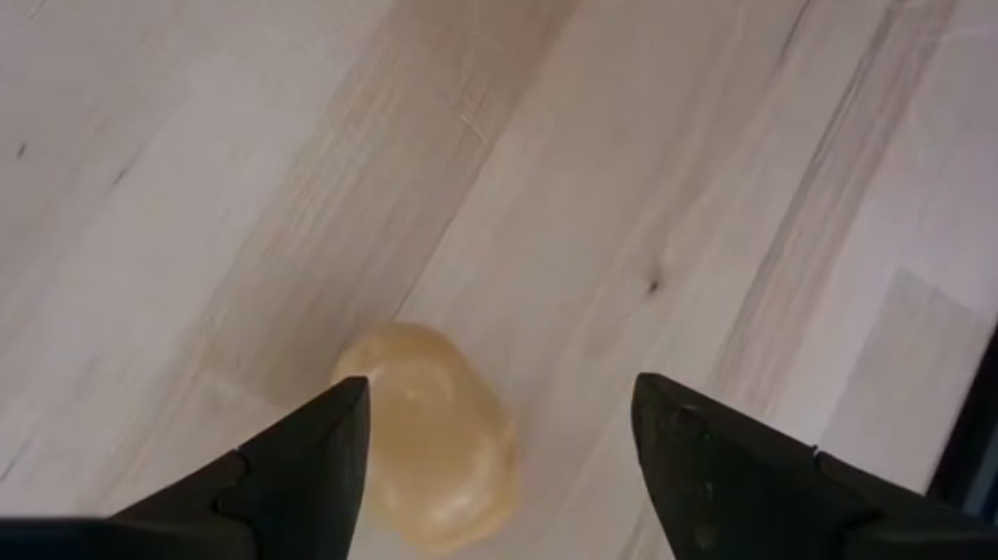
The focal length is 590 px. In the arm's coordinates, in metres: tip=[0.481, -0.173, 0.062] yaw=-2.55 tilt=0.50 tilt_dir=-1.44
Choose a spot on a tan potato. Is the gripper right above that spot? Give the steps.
Tan potato: pixel (443, 457)
Going straight down, the gripper lands at: (435, 388)
Gap right in the image ≈ 0.003 m
Gap up in the image ≈ -0.017 m
Image right, in the arm's axes = (cos(yaw), sin(yaw)) = (cos(-2.55), sin(-2.55)) = (-0.830, -0.558)
Image up, in the arm's axes = (-sin(yaw), cos(yaw)) = (0.558, -0.830)
Move = gap right × image right + gap up × image up = 0.003 × (-0.830, -0.558) + (-0.017) × (0.558, -0.830) = (-0.012, 0.012) m
Goal = tip + move = (0.481, -0.173) + (-0.012, 0.012) = (0.469, -0.161) m
Length of the move = √((-0.012)² + 0.012²) = 0.017 m
Lined up (within 0.02 m)? 0.017 < 0.02, so yes
